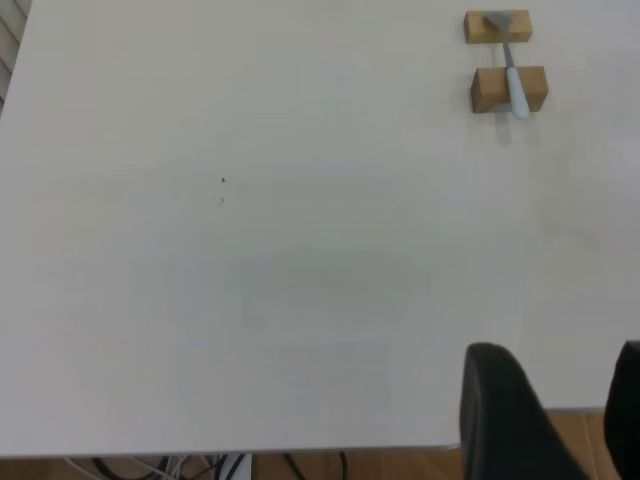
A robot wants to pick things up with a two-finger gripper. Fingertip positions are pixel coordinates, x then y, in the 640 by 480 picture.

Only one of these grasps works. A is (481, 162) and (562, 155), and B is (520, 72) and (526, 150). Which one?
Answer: B

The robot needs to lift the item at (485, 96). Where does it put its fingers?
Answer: [[457, 95], [548, 121]]

